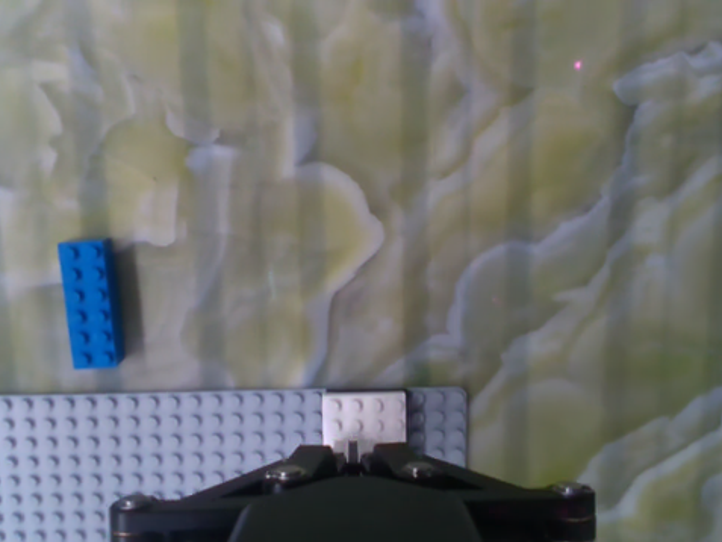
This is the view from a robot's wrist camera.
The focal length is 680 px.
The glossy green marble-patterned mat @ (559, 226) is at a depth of 26 cm.
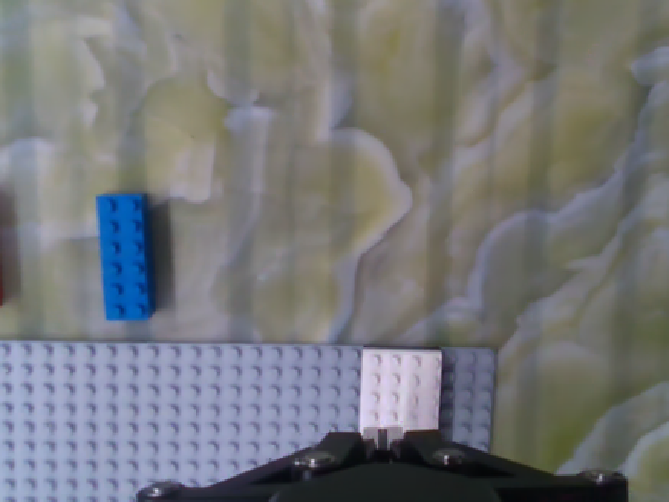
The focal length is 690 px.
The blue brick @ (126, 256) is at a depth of 27 cm.
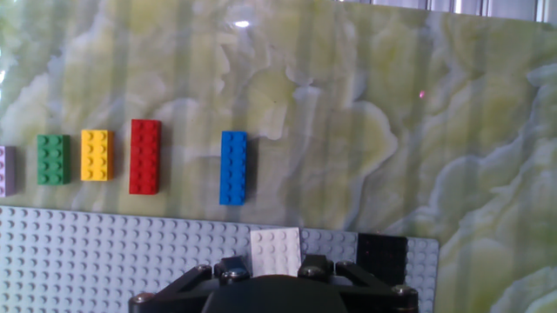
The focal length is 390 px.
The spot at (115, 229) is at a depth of 26 cm.
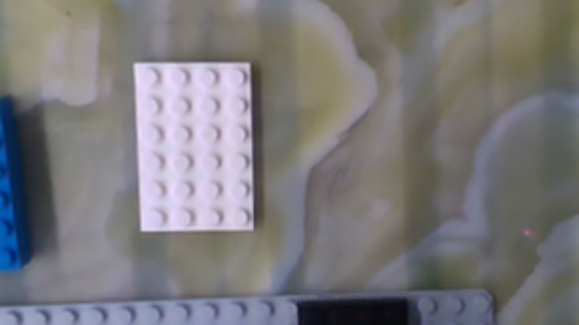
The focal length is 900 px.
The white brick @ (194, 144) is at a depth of 26 cm.
